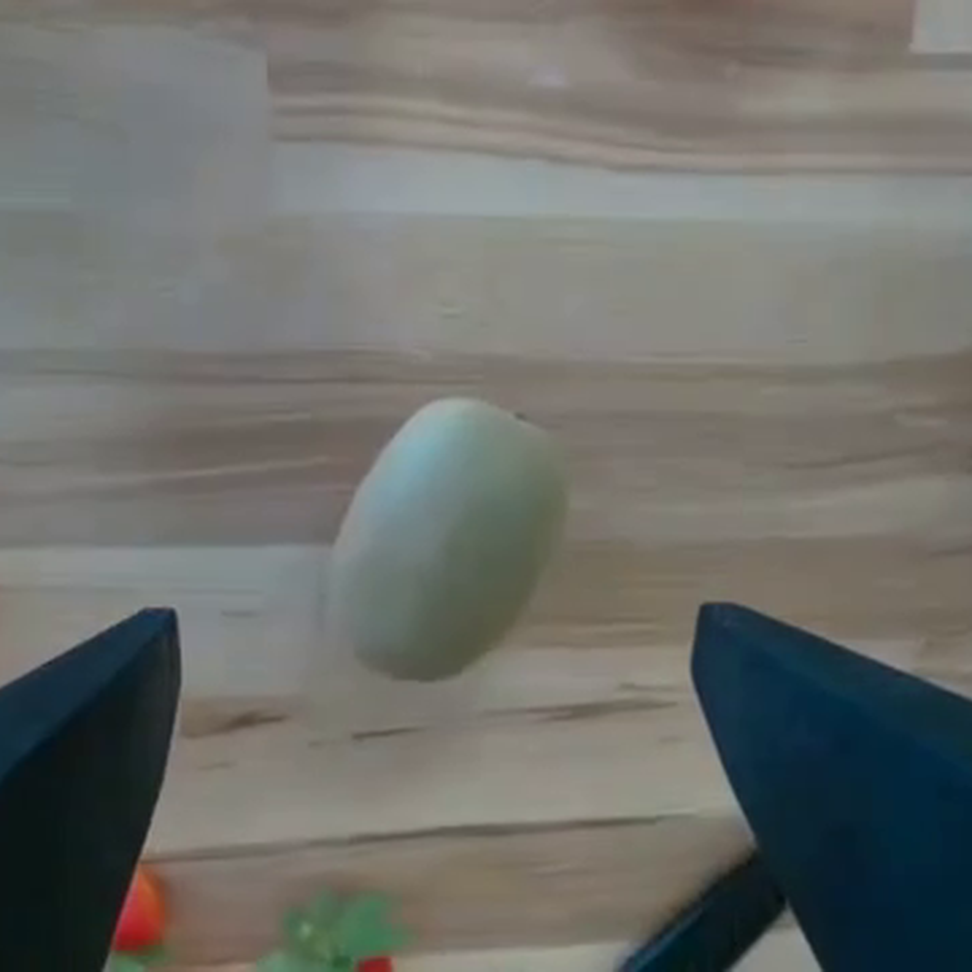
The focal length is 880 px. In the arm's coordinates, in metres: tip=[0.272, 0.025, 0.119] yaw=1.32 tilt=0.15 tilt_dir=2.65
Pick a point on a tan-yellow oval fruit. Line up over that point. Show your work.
Tan-yellow oval fruit: pixel (452, 525)
Spot straight below the gripper: (401, 476)
Error right in the picture: about 0.011 m
Error up in the picture: about -0.011 m
Picture right, in the arm's axes = (cos(yaw), sin(yaw)) = (cos(1.32), sin(1.32)) = (0.248, 0.969)
Picture up, in the arm's axes = (-sin(yaw), cos(yaw)) = (-0.969, 0.248)
Move = error right * picture right + error up * picture up = 0.011 * (0.248, 0.969) + (-0.011) * (-0.969, 0.248) = (0.013, 0.008) m
New position = tip + move = (0.272, 0.025) + (0.013, 0.008) = (0.285, 0.033) m
Length of the move = sqrt(0.013^2 + 0.008^2) = 0.015 m
Lined up before moving (within 0.02 m)? 0.015 < 0.02, so yes
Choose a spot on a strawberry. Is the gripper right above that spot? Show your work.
Strawberry: pixel (141, 930)
Spot straight below the gripper: (401, 476)
Error right in the picture: about -0.072 m
Error up in the picture: about -0.135 m
Picture right, in the arm's axes = (cos(yaw), sin(yaw)) = (cos(1.32), sin(1.32)) = (0.248, 0.969)
Picture up, in the arm's axes = (-sin(yaw), cos(yaw)) = (-0.969, 0.248)
Move = error right * picture right + error up * picture up = -0.072 * (0.248, 0.969) + (-0.135) * (-0.969, 0.248) = (0.113, -0.103) m
New position = tip + move = (0.272, 0.025) + (0.113, -0.103) = (0.385, -0.078) m
Length of the move = sqrt(0.113^2 + (-0.103)^2) = 0.153 m
Lined up (within 0.02 m)? 0.153 >= 0.02, so no
